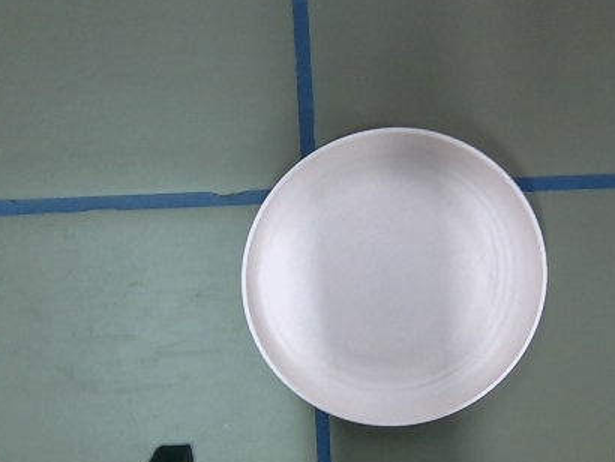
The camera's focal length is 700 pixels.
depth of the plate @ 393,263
18.5 inches
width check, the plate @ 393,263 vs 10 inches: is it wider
No
